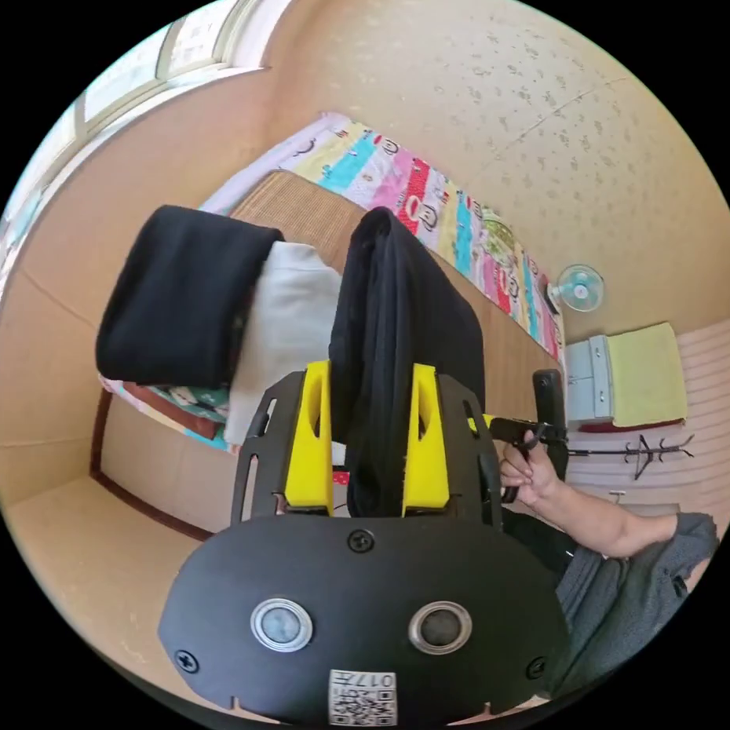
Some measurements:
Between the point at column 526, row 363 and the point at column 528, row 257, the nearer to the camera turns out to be the point at column 526, row 363.
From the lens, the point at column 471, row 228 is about 1.2 m away.
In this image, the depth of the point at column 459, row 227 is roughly 1.2 m.
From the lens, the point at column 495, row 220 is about 1.3 m away.
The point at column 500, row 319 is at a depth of 1.1 m.
